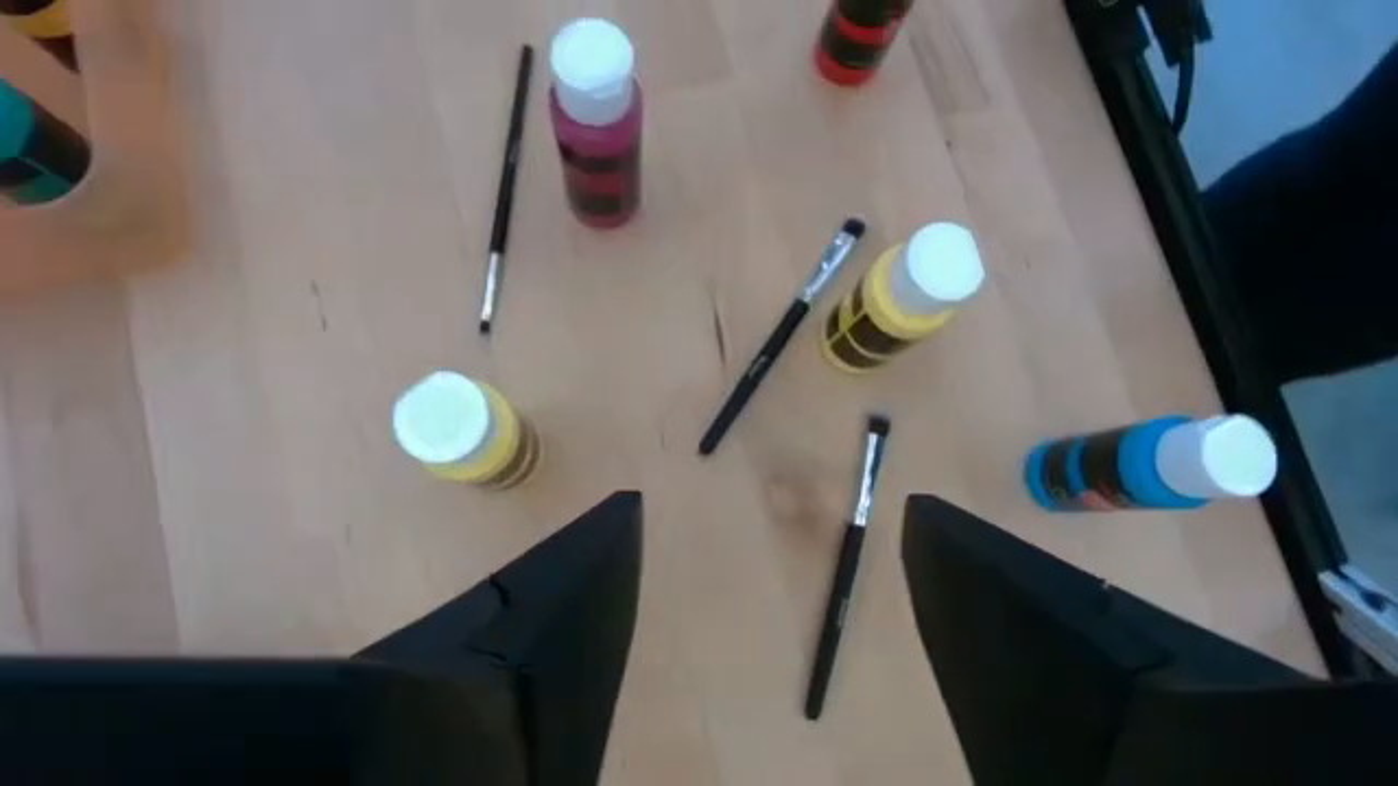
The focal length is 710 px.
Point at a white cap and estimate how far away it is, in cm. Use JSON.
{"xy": [595, 53], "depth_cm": 22.6}
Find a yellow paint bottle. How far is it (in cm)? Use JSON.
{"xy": [925, 276], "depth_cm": 22.9}
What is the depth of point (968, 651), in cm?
8.4
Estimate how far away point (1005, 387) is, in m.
0.330
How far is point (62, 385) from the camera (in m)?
0.283
